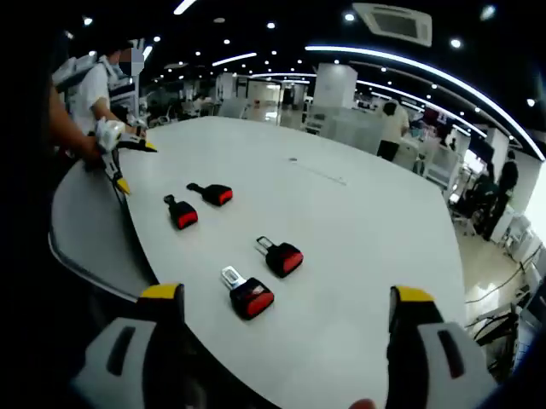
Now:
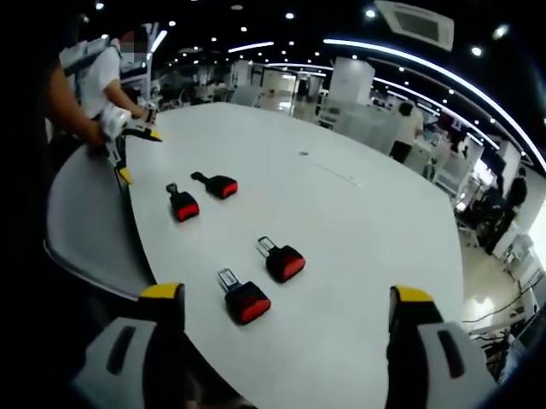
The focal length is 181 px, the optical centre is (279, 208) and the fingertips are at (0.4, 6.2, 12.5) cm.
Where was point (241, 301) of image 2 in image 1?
[245, 297]
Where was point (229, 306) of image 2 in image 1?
[233, 302]
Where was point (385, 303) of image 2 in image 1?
[385, 301]
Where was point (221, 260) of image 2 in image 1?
[222, 260]
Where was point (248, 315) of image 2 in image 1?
[253, 310]
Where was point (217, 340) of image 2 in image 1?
[225, 336]
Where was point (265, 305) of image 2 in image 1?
[269, 299]
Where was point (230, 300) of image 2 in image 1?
[234, 296]
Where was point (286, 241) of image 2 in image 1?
[283, 240]
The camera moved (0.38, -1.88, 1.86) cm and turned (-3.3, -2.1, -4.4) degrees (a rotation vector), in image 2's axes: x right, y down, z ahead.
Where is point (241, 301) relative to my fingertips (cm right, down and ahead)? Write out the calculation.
In image 1: (245, 297)
Lens distortion: too large to triangulate
Depth by eye ≈ 20.4 cm
Right of the camera ≈ -4.8 cm
Down from the camera ≈ 11.8 cm
Offset = (right, down, depth) - fingertips = (-4.8, 11.8, 20.4) - (0.4, 6.2, 12.5) = (-5.2, 5.6, 7.9) cm
Between the fingers? no
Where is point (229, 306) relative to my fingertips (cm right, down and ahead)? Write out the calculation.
In image 1: (233, 302)
Lens distortion: too large to triangulate
Depth by eye ≈ 21.2 cm
Right of the camera ≈ -6.7 cm
Down from the camera ≈ 13.2 cm
Offset = (right, down, depth) - fingertips = (-6.7, 13.2, 21.2) - (0.4, 6.2, 12.5) = (-7.1, 7.0, 8.7) cm
Between the fingers? no
